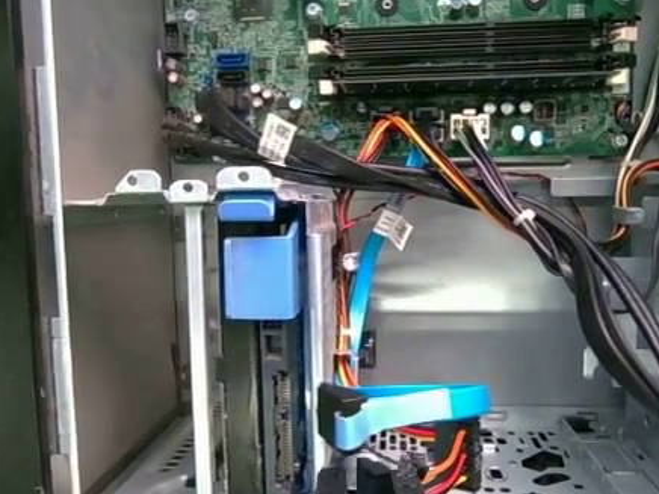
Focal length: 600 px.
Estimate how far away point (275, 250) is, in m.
0.186
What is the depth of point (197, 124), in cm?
31.5
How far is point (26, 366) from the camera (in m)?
0.180
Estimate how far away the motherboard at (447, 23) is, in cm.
30.2
